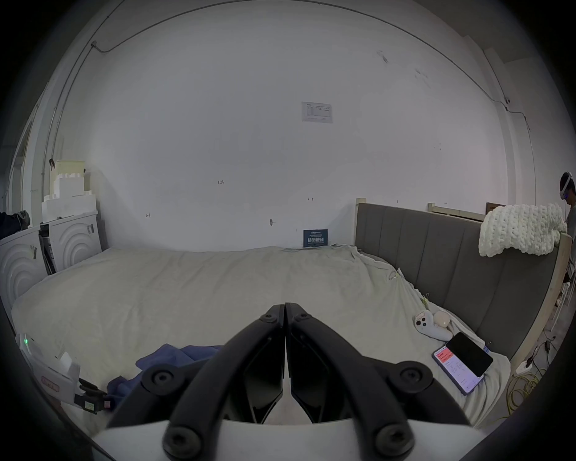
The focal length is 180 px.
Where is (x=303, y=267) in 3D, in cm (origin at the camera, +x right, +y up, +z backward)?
(7.4, -18.0, -83.4)

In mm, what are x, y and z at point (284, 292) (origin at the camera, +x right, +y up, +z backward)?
(-14, -230, -626)

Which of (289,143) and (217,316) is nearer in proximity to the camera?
(217,316)

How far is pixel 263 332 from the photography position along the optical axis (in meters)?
0.073

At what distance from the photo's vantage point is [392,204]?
1.258m

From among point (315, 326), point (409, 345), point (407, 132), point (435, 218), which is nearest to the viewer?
point (315, 326)

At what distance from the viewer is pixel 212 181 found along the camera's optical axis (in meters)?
1.102

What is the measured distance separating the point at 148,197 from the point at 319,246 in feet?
4.472

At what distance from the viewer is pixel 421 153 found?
1.190 meters

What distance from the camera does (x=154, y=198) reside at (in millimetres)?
1073

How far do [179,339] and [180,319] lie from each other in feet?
0.303

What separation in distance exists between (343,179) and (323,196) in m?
0.201

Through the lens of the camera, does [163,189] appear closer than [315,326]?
No

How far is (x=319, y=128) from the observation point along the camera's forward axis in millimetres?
1097

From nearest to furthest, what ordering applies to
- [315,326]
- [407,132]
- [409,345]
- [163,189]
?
[315,326], [409,345], [163,189], [407,132]

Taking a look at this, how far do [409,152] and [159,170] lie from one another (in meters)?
2.034

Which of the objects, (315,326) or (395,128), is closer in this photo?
(315,326)

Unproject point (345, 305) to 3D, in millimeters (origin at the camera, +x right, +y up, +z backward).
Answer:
(188, -244, -520)

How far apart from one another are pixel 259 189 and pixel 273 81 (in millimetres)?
841

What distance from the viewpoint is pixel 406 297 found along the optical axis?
49.0cm

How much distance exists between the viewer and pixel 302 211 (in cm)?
120.5

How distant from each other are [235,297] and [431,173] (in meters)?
1.844

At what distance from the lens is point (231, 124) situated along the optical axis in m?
1.033
